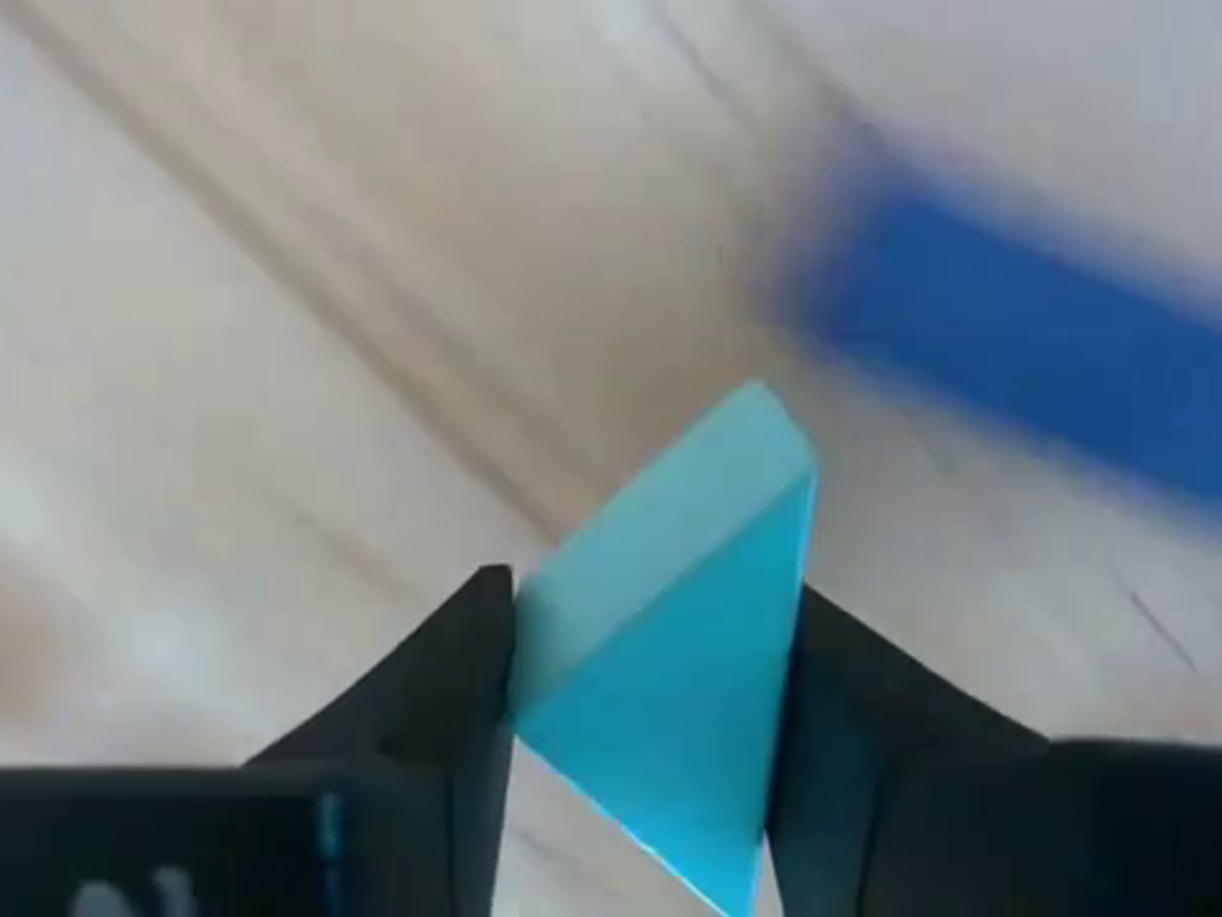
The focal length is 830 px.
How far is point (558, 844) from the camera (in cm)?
15.2
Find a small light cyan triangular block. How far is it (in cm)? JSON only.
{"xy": [686, 648], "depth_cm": 8.1}
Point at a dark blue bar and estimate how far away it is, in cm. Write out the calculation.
Position in the image: (1055, 360)
Edges: (1048, 437), (1122, 284)
Size in the image = √((1122 − 1048)² + (437 − 284)²) = 170 px
Real size ≈ 2.3 cm
Depth = focal length × real size ÷ size in the image = 830 × 2.3 ÷ 170 = 11.2 cm
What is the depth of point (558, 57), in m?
0.124
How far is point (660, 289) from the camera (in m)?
0.128
